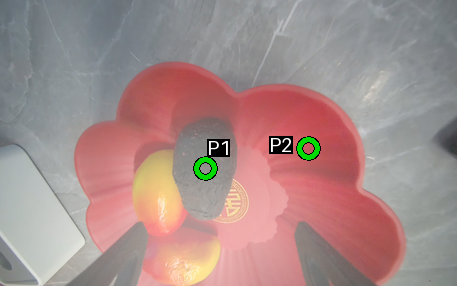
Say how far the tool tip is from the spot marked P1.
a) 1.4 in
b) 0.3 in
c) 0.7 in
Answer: a) 1.4 in
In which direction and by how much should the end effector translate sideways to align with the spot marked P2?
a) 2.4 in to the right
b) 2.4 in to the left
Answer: a) 2.4 in to the right
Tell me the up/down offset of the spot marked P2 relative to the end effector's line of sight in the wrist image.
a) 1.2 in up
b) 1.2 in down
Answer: a) 1.2 in up
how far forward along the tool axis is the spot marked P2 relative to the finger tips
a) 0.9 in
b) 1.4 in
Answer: b) 1.4 in
